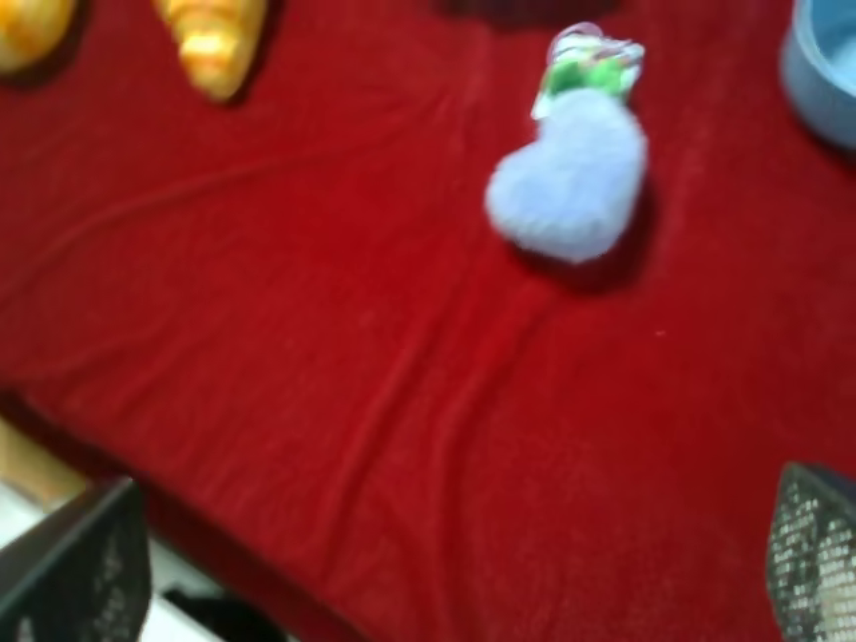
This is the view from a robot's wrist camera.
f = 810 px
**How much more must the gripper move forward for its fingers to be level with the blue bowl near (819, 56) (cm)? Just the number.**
33.5

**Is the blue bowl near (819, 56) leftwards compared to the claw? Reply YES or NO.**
NO.

